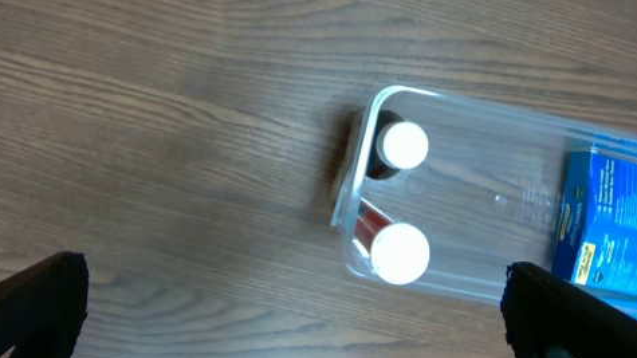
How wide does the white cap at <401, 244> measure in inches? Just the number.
1.3
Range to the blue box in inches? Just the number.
14.5
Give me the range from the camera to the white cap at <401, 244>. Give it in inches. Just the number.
9.6
